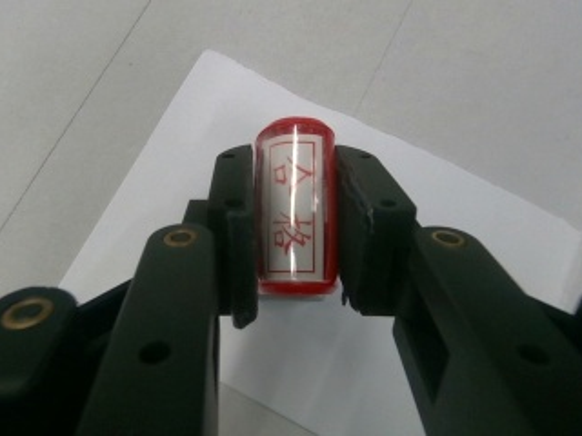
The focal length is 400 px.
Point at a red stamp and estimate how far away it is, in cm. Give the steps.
Location: (295, 208)
Edge pixels: (293, 117), (299, 295)
Span in the image = sqrt((299 - 293)**2 + (295 - 117)**2) = 178 px
Physical span ~ 4.8 cm
Distance from the camera = focal length * physical span / span in the image = 400 * 4.8 / 178 = 10.8 cm
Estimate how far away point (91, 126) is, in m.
0.144
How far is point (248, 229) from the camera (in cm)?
8.5
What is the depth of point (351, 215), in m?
0.093
